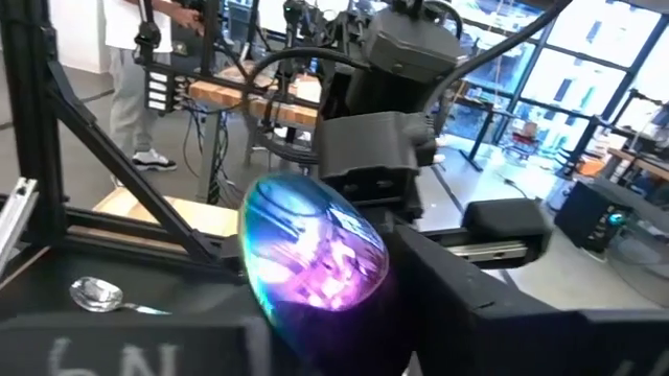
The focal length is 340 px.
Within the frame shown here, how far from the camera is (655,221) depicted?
2.539 metres

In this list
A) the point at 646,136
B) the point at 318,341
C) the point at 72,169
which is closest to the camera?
the point at 318,341

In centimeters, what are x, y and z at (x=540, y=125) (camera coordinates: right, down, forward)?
(273.3, -76.5, 440.5)

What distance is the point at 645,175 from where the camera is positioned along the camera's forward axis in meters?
2.956

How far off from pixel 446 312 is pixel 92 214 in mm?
610

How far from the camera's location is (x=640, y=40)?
3.960m

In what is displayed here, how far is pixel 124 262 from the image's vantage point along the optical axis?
0.487 m

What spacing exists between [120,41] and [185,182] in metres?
0.867

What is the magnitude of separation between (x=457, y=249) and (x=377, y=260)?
0.442 ft

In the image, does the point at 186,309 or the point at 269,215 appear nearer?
the point at 269,215

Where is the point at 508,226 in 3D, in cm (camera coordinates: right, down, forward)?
(9.6, 2.3, 18.3)

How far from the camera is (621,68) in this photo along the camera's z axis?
405.9 centimetres

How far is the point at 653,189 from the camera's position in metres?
2.863

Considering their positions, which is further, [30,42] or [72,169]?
[72,169]

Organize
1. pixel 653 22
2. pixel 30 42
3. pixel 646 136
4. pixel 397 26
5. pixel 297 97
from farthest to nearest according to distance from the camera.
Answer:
pixel 653 22
pixel 646 136
pixel 297 97
pixel 30 42
pixel 397 26

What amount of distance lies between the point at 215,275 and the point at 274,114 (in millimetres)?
1014

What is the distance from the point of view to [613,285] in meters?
2.427

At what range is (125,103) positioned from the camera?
1.876m

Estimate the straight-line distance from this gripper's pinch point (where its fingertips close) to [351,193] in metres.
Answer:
0.073

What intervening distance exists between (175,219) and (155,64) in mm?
1296

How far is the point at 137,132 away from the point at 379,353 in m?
2.349

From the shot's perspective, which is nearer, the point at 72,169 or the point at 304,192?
the point at 304,192

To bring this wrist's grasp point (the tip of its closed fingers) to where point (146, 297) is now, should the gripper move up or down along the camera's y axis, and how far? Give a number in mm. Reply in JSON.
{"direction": "down", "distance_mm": 131}

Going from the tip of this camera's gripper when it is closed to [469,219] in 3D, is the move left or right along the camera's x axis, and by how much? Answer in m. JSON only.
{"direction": "right", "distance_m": 0.068}

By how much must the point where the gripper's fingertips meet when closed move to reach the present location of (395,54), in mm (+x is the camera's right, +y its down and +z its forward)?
(26, -92, 84)

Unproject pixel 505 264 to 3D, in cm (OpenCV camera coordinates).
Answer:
(10.2, 4.8, 19.9)

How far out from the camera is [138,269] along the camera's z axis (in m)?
0.482
